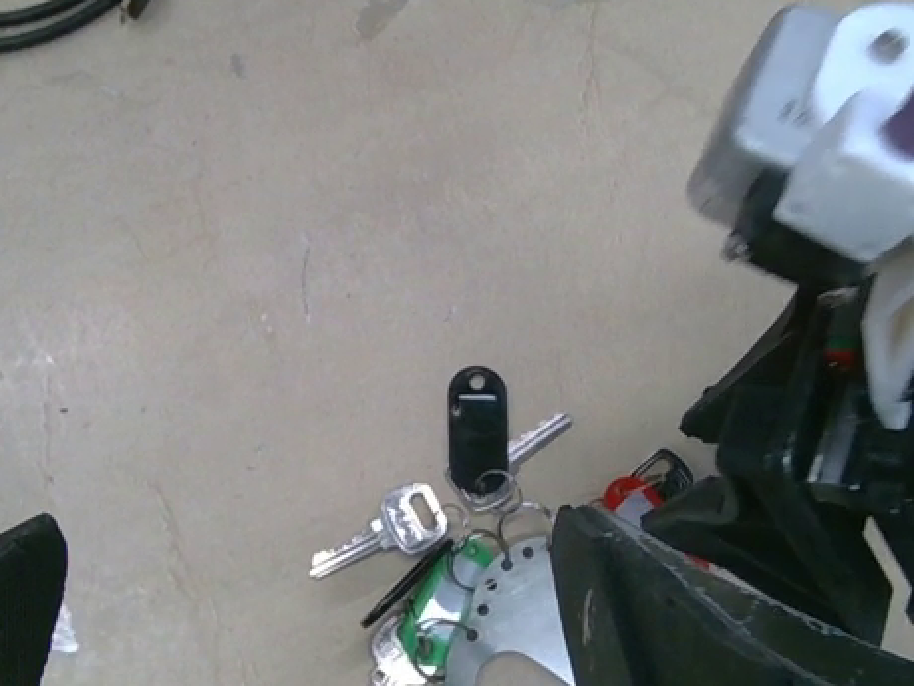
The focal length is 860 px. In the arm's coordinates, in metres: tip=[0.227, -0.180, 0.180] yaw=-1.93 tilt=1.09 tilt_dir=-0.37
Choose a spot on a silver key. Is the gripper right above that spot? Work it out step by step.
Silver key: pixel (408, 525)
Spot straight below the gripper: (329, 558)
Offset right in the picture ≈ 0.029 m
Offset up in the picture ≈ 0.012 m
Picture right, in the arm's axes = (cos(yaw), sin(yaw)) = (cos(-1.93), sin(-1.93)) = (-0.352, -0.936)
Picture up, in the arm's axes = (-sin(yaw), cos(yaw)) = (0.936, -0.352)
Move = offset right * picture right + offset up * picture up = 0.029 * (-0.352, -0.936) + 0.012 * (0.936, -0.352) = (0.001, -0.031) m
Target = tip + move = (0.227, -0.180) + (0.001, -0.031) = (0.228, -0.211) m
Distance to move = sqrt(0.001^2 + (-0.031)^2) = 0.031 m
Lined up (within 0.02 m)? 0.031 >= 0.02, so no
